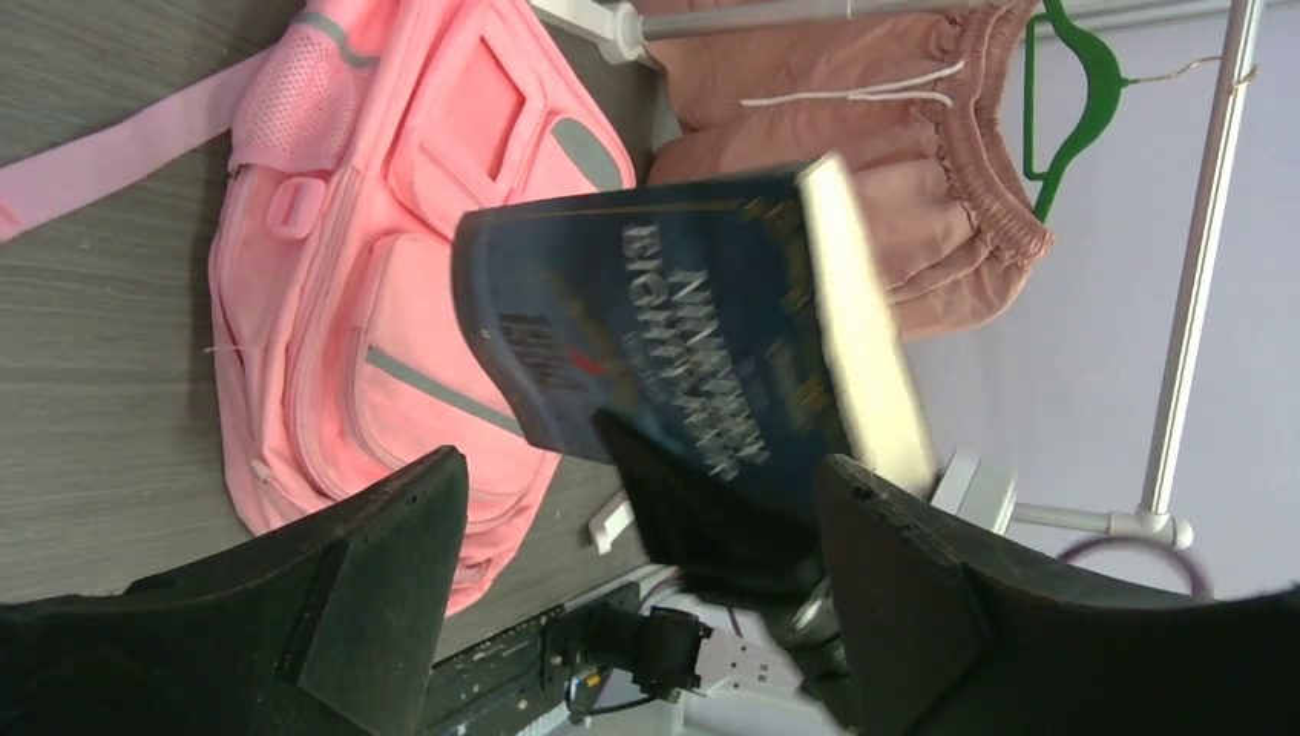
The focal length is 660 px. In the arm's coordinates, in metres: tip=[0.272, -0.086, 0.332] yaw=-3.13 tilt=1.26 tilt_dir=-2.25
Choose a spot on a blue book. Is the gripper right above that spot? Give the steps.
Blue book: pixel (659, 339)
Where the gripper would land: (16, 397)
Offset right in the picture ≈ 0.092 m
Offset up in the picture ≈ 0.025 m
Picture right, in the arm's axes = (cos(yaw), sin(yaw)) = (cos(-3.13), sin(-3.13)) = (-1.000, -0.012)
Picture up, in the arm's axes = (-sin(yaw), cos(yaw)) = (0.012, -1.000)
Move = offset right · picture right + offset up · picture up = 0.092 · (-1.000, -0.012) + 0.025 · (0.012, -1.000) = (-0.092, -0.026) m
Goal = tip + move = (0.272, -0.086) + (-0.092, -0.026) = (0.180, -0.112) m
Distance to move = √((-0.092)² + (-0.026)²) = 0.096 m
Lined up (within 0.02 m)? 0.096 ≥ 0.02, so no
